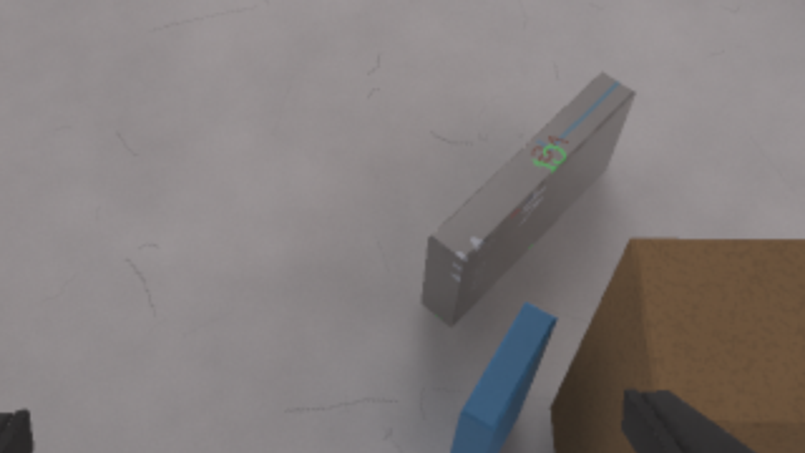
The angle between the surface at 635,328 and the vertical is 2 deg.
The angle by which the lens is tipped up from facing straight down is 31 deg.
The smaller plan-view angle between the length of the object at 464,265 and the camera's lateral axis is 48 deg.
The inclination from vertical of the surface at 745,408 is 88 deg.
